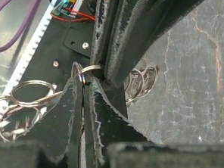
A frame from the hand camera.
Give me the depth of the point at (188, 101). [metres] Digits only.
0.510
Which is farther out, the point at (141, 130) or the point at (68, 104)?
point at (141, 130)
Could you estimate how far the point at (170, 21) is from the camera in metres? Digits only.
0.155
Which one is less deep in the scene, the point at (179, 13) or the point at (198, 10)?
point at (179, 13)
